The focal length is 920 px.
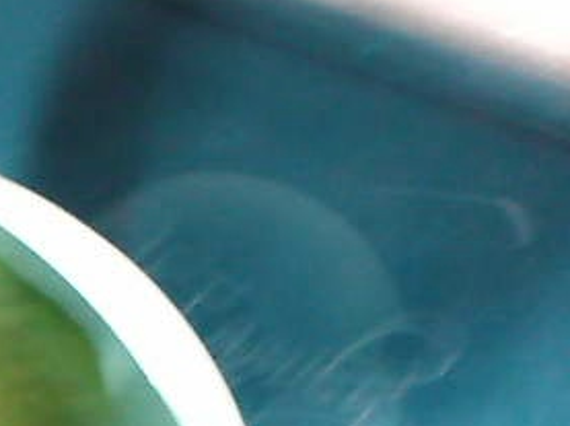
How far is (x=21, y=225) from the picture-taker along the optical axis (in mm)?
127

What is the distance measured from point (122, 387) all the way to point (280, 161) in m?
0.08

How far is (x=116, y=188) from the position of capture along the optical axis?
8.22 inches

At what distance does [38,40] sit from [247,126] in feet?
0.17

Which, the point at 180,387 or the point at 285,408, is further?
the point at 285,408

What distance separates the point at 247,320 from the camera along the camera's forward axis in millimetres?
203

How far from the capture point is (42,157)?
212 mm

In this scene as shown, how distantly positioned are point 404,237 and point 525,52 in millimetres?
45

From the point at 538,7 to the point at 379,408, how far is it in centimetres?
9.0

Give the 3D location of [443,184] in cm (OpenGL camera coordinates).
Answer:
(3.3, 0.6, -19.7)

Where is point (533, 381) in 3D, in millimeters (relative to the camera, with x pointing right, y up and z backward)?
(52, -35, -193)

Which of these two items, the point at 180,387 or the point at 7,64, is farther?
the point at 7,64

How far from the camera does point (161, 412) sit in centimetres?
13.9

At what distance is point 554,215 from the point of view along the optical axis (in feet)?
0.63

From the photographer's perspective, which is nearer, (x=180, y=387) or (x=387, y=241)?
(x=180, y=387)

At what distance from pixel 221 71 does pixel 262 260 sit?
0.138 ft

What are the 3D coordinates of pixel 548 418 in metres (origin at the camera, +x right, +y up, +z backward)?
(0.055, -0.043, -0.192)

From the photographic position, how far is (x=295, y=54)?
0.20 meters

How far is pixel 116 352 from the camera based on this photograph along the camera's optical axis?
0.444 ft

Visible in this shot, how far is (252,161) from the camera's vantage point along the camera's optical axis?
0.20 metres

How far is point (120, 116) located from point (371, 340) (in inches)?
2.94
